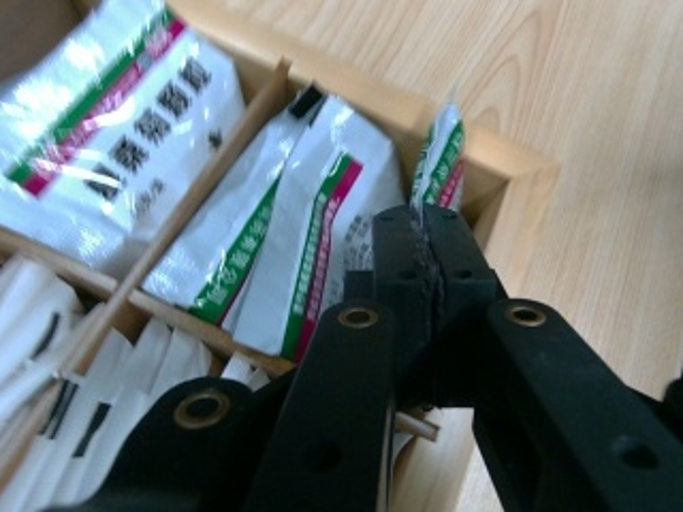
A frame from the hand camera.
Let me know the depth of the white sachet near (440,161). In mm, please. Approx. 113 mm.
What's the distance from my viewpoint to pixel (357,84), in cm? Approx. 12.4 cm.
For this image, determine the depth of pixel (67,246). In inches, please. Approx. 4.1 in.
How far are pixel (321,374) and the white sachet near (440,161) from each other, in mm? Approx. 69 mm.
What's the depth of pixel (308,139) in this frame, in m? Approx. 0.119 m.
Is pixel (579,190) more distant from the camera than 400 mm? No.
